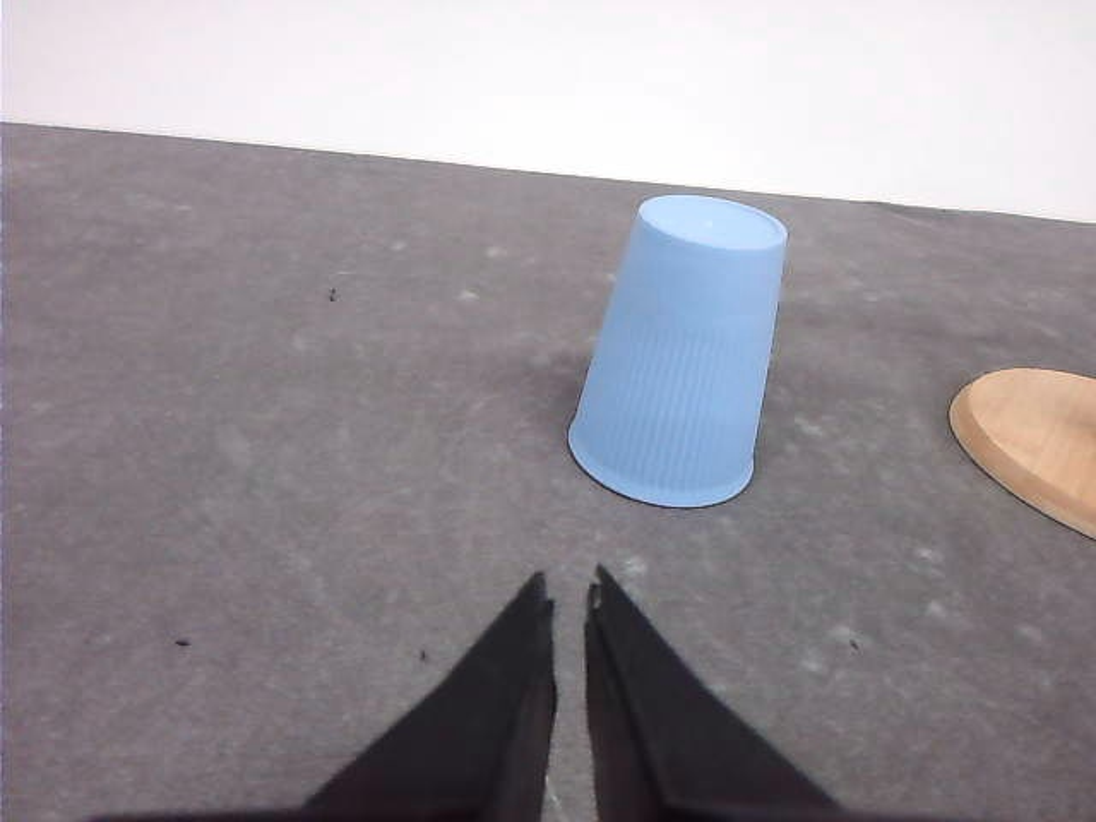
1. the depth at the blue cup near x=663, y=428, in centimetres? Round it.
31 cm
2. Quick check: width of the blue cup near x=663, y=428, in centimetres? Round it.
7 cm
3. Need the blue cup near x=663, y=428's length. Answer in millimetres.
127 mm
